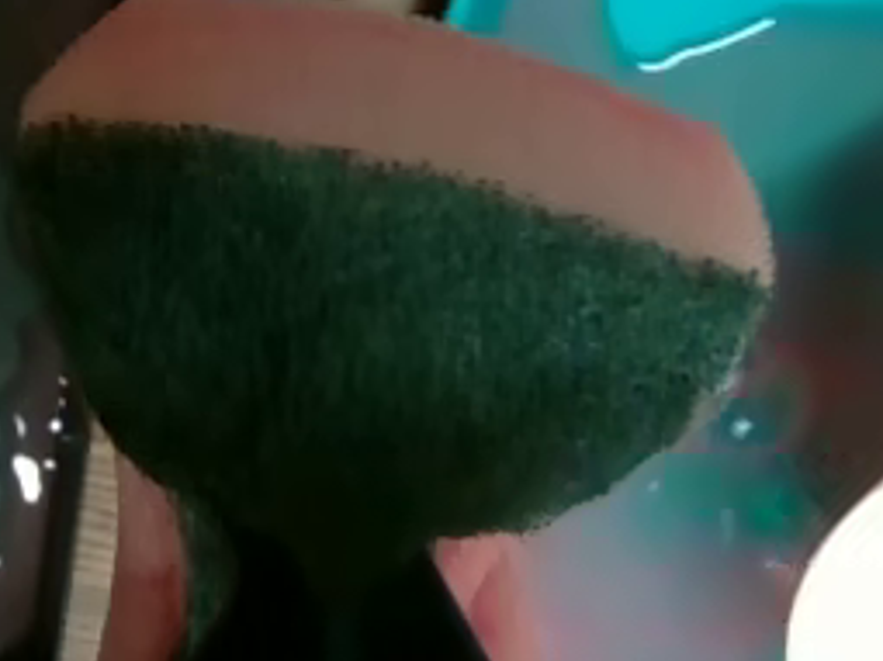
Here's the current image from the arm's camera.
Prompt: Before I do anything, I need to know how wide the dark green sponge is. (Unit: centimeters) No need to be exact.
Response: 3 cm

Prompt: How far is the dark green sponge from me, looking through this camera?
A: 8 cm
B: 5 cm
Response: A: 8 cm

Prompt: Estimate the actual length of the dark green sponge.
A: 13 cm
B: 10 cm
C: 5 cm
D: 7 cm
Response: C: 5 cm

